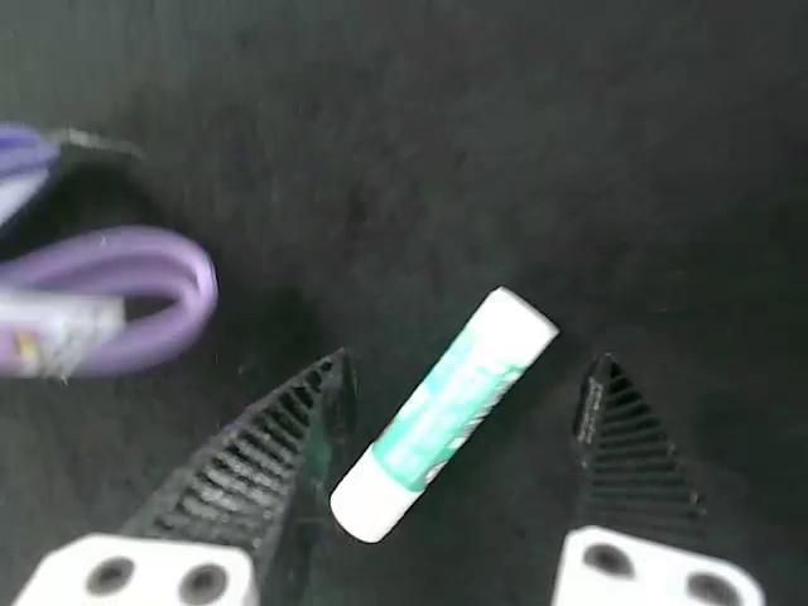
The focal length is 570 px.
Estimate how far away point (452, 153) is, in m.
0.178
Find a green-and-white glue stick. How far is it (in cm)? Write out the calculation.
Position in the image: (441, 410)
Endpoints: (344, 528), (530, 306)
Size in the image = √((530 − 344)² + (528 − 306)²) = 290 px
Physical size ≈ 8.2 cm
Distance = focal length × physical size / size in the image = 570 × 8.2 / 290 = 16.1 cm
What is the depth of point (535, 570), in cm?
16.4
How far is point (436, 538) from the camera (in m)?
0.176
